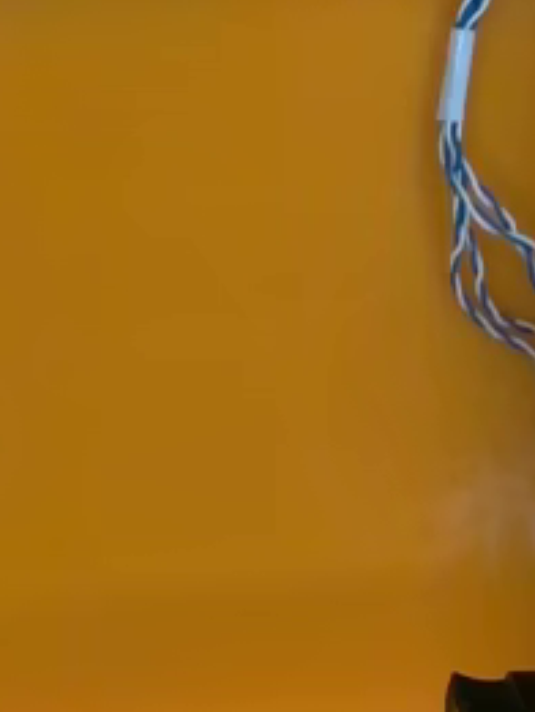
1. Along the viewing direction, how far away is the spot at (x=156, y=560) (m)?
0.28 metres
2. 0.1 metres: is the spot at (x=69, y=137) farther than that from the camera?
yep
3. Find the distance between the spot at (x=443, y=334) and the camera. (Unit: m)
0.26 metres
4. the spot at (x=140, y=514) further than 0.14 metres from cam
yep
